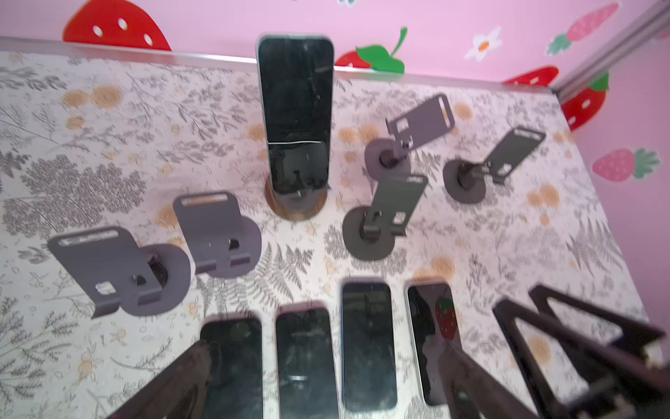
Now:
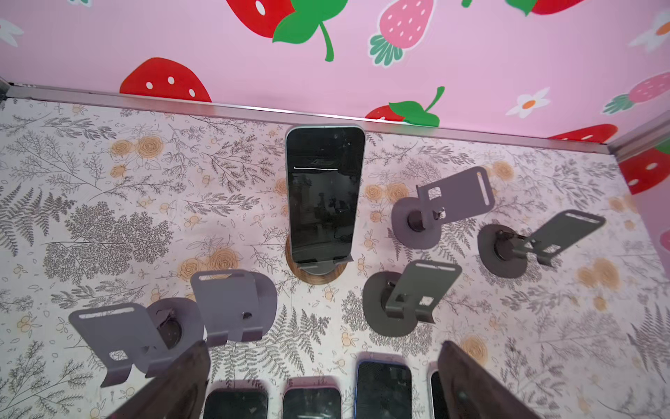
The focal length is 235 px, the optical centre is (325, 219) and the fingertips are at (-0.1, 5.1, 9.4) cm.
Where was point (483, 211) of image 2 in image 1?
[444, 132]
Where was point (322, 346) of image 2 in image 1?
[308, 275]
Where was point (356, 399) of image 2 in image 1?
[342, 316]
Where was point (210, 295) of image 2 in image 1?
[195, 223]
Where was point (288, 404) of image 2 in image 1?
[280, 325]
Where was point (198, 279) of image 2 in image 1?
[181, 203]
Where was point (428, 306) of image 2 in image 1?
[401, 224]
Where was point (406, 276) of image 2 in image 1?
[379, 194]
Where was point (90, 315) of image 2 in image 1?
[73, 241]
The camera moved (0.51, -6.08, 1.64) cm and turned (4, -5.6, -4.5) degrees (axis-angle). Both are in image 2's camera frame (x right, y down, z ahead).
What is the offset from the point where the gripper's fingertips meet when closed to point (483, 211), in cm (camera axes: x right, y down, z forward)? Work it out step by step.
Same point in image 1: (444, 132)
Lens distortion: small, but non-square pixels can throw off triangulation
Depth by eye ≈ 27.4 cm
Right of the camera = (x - centre x) × depth / focal length = (483 - 325) × 27.4 / 235 = 18.4 cm
Down from the camera = (y - centre y) × depth / focal length = (211 - 219) × 27.4 / 235 = -0.9 cm
Offset = (right, down, depth) - fingertips = (18.4, -0.9, 27.4) - (-0.1, 5.1, 9.4) = (18.5, -6.0, 18.0) cm
Between the fingers? no
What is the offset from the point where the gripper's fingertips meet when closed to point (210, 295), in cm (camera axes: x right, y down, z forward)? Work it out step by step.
Same point in image 1: (195, 223)
Lens distortion: small
With the camera's turn undone = (195, 223) rotated by (-4, 5.6, 4.5) degrees = (223, 230)
Shift in y = 230 - 295 = -65 px
Pixels from centre = 230 - 219 = 11 px
Depth = (focal length × move down - pixels from centre × move ahead) / shift = (235 × (-6.08) - 11 × 1.64) / (-65) = (-1428.8 - 18.04) / (-65) = -1446.84 / (-65) = 22.3 cm
Right of the camera ≈ -10.9 cm
Down from the camera ≈ 6.7 cm
Offset = (right, down, depth) - fingertips = (-10.9, 6.7, 22.3) - (-0.1, 5.1, 9.4) = (-10.8, 1.6, 12.9) cm
Between the fingers? no
